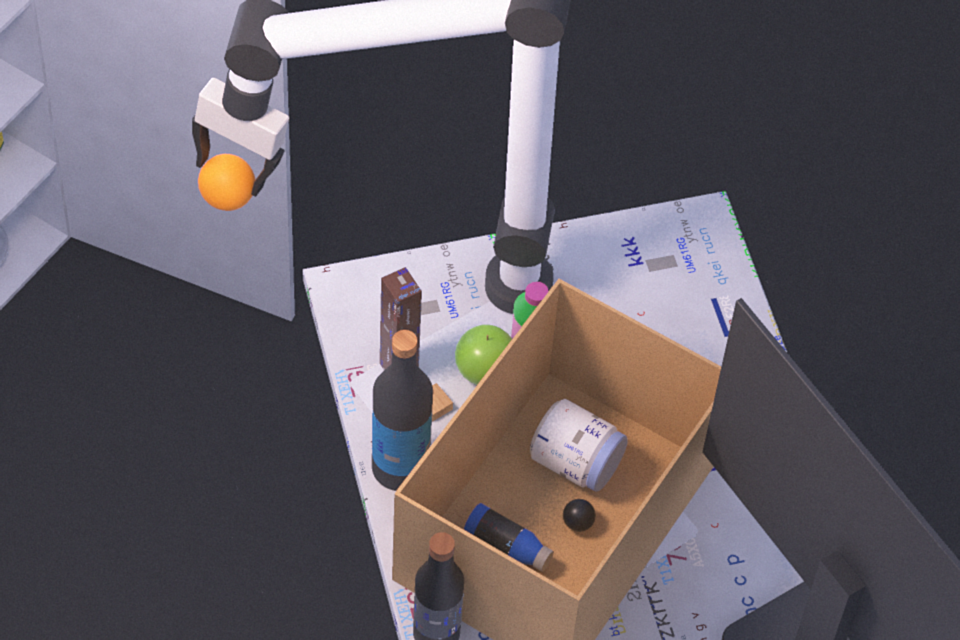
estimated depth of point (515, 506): 335 centimeters
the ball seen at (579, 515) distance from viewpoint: 330 centimeters
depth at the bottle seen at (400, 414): 320 centimeters
